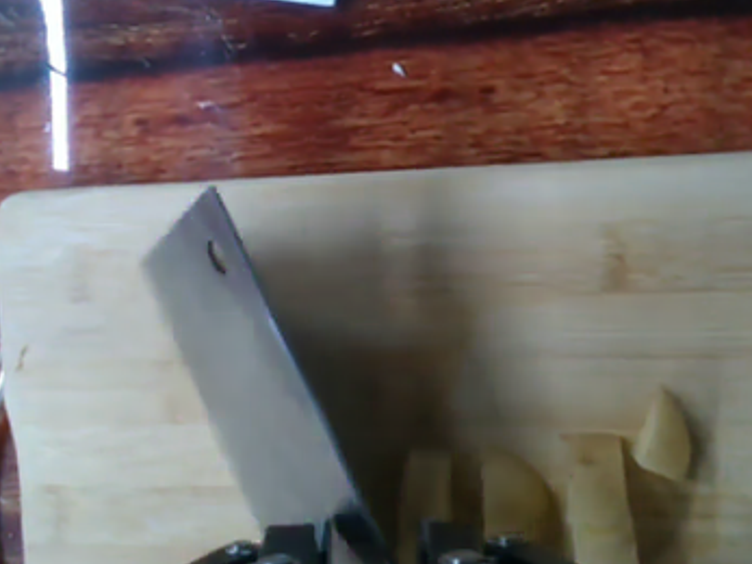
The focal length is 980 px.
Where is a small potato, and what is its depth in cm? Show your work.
Location: (664, 439)
Opposite edges: (655, 471), (680, 408)
Size in the image = sqrt((680 - 655)^2 + (471 - 408)^2) = 68 px
Physical size ≈ 1.9 cm
Distance from the camera = focal length * physical size / size in the image = 980 * 1.9 / 68 = 27.4 cm
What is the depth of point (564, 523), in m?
0.29
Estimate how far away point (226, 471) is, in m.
0.32
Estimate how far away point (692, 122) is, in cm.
29.8
